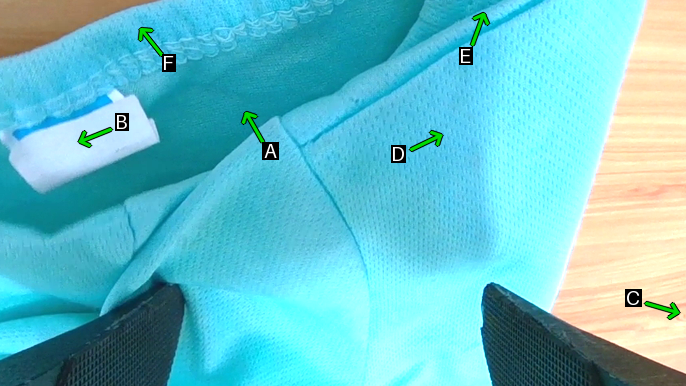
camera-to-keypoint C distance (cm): 26.0
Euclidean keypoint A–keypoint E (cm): 5.7
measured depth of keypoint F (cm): 10.3
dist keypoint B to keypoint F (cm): 2.8
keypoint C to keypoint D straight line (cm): 21.1
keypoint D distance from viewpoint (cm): 12.6
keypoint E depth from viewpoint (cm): 11.5
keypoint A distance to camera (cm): 12.2
